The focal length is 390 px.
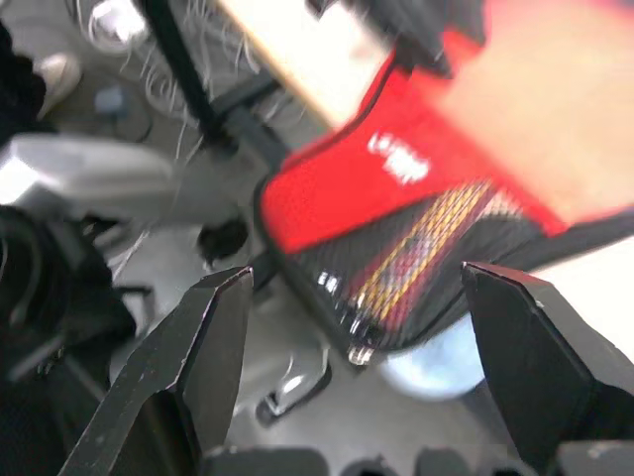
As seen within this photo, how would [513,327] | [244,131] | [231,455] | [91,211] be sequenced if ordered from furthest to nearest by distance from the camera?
[244,131]
[91,211]
[513,327]
[231,455]

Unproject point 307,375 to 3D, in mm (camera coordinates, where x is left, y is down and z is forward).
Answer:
(6, 176, 499)

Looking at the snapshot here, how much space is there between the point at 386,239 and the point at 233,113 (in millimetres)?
872

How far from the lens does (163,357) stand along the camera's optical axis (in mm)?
66

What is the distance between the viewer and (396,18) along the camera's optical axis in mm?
217

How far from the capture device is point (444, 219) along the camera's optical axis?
209 mm

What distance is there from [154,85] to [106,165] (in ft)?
2.696

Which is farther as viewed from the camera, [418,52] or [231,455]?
[418,52]

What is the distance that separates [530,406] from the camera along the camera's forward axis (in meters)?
0.073

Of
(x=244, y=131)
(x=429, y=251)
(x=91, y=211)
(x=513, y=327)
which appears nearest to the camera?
(x=513, y=327)

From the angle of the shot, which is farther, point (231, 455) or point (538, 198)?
point (538, 198)

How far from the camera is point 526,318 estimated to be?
7.6 cm

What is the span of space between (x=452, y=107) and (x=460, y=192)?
2.17 inches

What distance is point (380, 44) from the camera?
9.97 inches

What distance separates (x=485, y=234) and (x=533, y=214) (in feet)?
0.099

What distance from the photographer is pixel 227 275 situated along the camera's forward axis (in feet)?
0.316

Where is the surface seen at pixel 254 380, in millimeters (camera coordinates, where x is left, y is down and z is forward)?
(59, 144, 395)

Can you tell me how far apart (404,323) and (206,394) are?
0.470 feet

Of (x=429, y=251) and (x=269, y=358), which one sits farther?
(x=269, y=358)

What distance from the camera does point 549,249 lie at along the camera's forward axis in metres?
0.205

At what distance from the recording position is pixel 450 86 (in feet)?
0.767

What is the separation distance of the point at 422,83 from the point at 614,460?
0.223 metres

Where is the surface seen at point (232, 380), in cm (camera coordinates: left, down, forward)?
(1.8, 3.2, 8.7)
